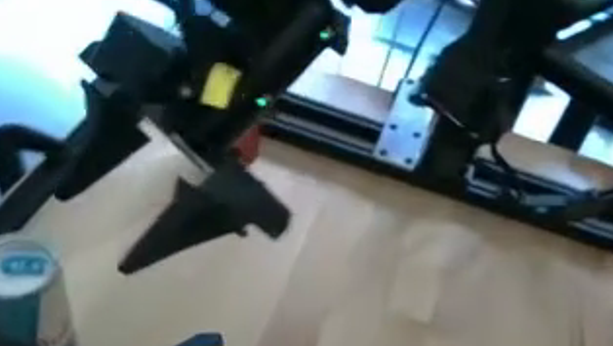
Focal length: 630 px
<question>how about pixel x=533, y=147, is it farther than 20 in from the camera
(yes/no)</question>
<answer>Yes.</answer>
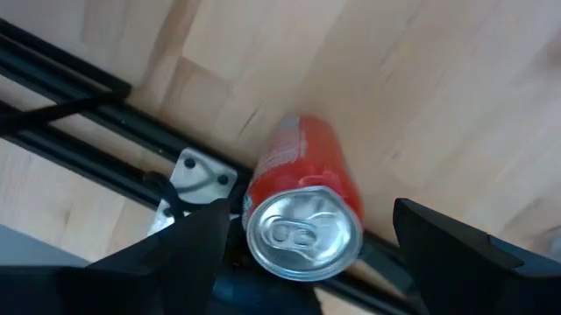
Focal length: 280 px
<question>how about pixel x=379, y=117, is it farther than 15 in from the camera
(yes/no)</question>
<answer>No.</answer>
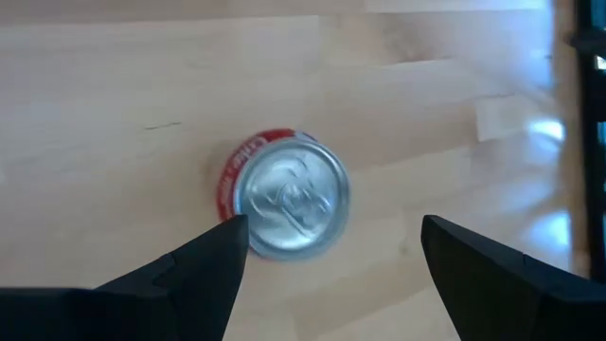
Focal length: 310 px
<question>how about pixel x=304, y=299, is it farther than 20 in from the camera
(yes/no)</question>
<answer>No.</answer>
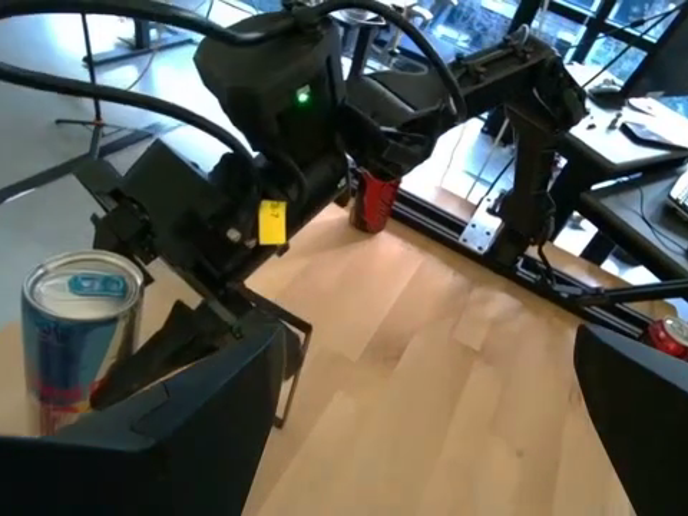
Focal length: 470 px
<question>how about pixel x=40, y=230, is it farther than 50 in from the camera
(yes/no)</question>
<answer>Yes.</answer>
